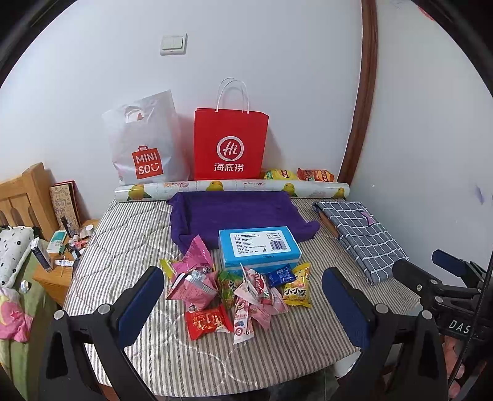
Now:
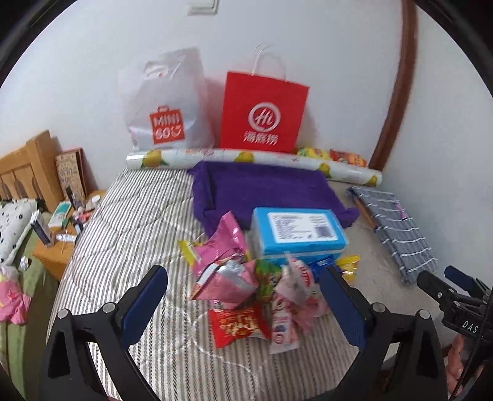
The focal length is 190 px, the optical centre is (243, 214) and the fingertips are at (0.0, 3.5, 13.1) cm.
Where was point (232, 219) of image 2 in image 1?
[201, 241]
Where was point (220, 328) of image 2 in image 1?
[193, 324]
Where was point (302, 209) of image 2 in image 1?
[261, 228]
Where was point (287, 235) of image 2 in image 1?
[244, 250]
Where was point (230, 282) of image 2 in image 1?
[195, 286]
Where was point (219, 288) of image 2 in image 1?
[187, 291]
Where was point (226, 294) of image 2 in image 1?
[192, 295]
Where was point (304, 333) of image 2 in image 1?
[264, 328]
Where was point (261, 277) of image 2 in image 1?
[221, 283]
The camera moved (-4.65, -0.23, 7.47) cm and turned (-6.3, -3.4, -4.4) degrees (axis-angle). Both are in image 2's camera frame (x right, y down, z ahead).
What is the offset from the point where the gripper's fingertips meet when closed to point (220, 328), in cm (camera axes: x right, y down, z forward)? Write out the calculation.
Same point in image 1: (193, 324)
Lens distortion: too large to triangulate
Depth ≈ 20.3 cm
Right of the camera ≈ -2.8 cm
Down from the camera ≈ 14.0 cm
Offset = (right, down, depth) - fingertips = (-2.8, 14.0, 20.3) - (0.0, 3.5, 13.1) = (-2.8, 10.5, 7.2) cm
Between the fingers? no
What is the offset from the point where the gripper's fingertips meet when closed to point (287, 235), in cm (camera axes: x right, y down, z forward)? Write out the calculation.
Same point in image 1: (244, 250)
Lens distortion: small
Without the rotation = (244, 250) rotated by (6.3, 3.4, 4.4) degrees = (253, 229)
Shift in x = 253 - 287 = -34 px
Pixels from centre = 253 - 243 = 10 px
Depth = (focal length × move right - pixels from centre × move ahead) / shift = (190 × (-4.65) - 10 × 7.47) / (-34) = (-883.5 - 74.7) / (-34) = -958.2 / (-34) = 28.2 cm
Right of the camera ≈ 6.7 cm
Down from the camera ≈ 3.2 cm
Offset = (right, down, depth) - fingertips = (6.7, 3.2, 28.2) - (0.0, 3.5, 13.1) = (6.7, -0.3, 15.1) cm
Between the fingers? no
